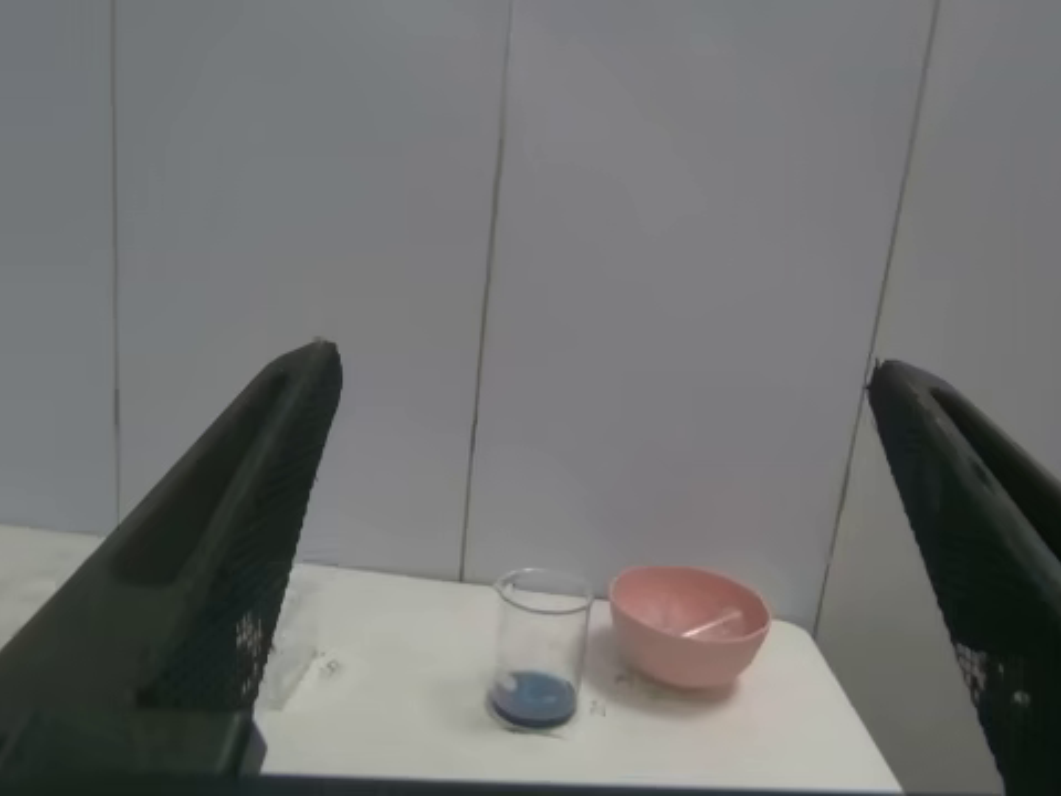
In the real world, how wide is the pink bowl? About 144 mm.
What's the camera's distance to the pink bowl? The depth is 722 mm.
